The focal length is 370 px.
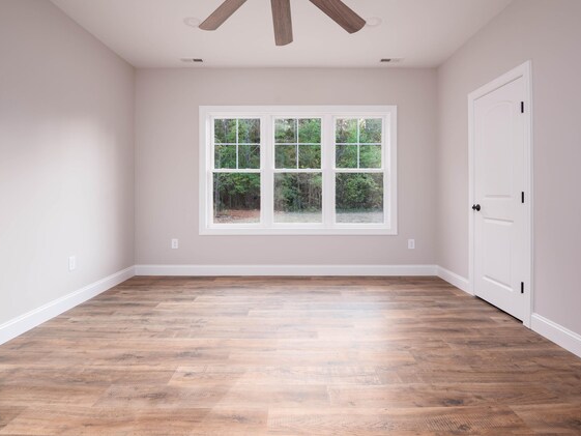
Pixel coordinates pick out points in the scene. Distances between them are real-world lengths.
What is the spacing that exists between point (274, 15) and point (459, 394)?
2.40m

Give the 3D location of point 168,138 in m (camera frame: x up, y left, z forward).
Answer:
(1.00, 1.53, 4.63)

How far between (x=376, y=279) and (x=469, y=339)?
1.92 meters

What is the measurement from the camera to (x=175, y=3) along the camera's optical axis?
10.1ft

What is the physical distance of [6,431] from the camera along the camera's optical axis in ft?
5.12

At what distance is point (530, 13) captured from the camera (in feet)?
9.02

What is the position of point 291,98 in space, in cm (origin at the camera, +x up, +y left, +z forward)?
(149, -1, 458)

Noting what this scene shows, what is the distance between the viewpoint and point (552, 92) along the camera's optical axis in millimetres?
2504

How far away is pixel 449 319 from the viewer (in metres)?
2.95

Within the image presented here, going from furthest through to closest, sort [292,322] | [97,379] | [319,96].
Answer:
[319,96] > [292,322] > [97,379]

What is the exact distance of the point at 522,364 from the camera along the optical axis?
2.13 meters

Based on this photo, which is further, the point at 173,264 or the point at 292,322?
the point at 173,264

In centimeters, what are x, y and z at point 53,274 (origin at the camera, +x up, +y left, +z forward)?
(-48, 200, 313)

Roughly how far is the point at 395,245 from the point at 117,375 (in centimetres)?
348

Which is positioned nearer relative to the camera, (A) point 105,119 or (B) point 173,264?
(A) point 105,119

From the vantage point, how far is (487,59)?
337cm

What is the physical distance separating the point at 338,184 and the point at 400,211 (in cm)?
86

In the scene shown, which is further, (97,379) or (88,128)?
(88,128)

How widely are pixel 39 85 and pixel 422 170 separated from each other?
13.2ft

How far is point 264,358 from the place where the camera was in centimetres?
224

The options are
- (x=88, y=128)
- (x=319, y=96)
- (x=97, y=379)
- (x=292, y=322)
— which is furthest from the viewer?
(x=319, y=96)

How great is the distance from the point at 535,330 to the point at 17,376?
337 cm

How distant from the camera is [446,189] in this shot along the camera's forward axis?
14.1 ft
